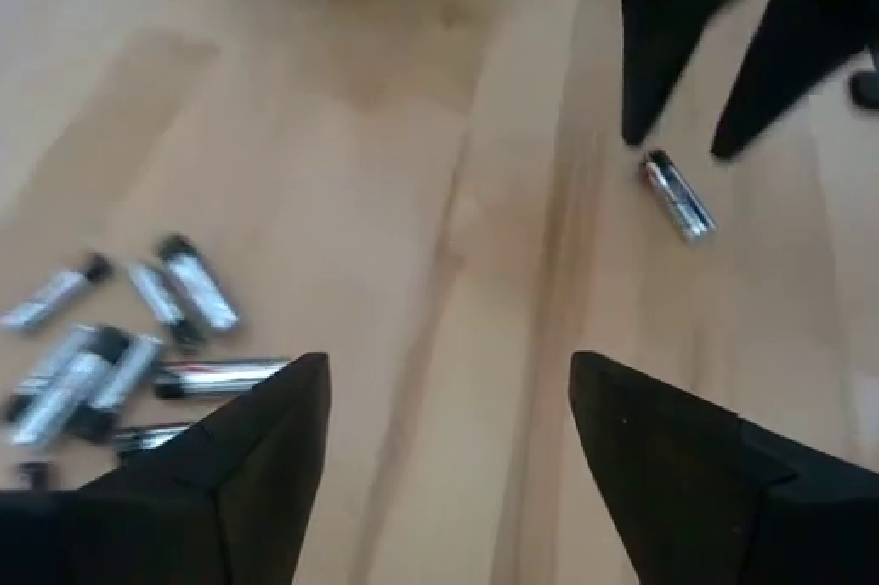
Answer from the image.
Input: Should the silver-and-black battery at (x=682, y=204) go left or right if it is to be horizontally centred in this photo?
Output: left
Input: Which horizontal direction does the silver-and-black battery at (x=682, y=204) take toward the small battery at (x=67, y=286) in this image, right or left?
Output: left
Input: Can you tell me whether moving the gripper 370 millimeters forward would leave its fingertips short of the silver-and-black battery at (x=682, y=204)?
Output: No
